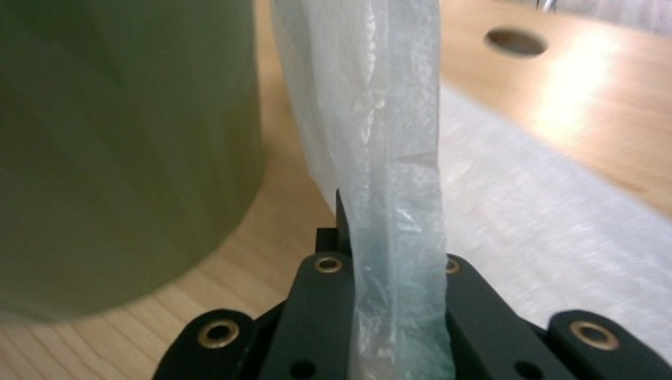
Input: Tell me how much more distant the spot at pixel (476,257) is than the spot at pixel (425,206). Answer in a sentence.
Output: I'd say 8.3 cm.
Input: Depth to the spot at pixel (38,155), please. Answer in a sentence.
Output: The camera is 8.2 cm from the spot at pixel (38,155).
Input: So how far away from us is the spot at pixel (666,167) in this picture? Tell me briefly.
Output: Roughly 19.6 cm.
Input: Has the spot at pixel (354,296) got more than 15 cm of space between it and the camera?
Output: No.
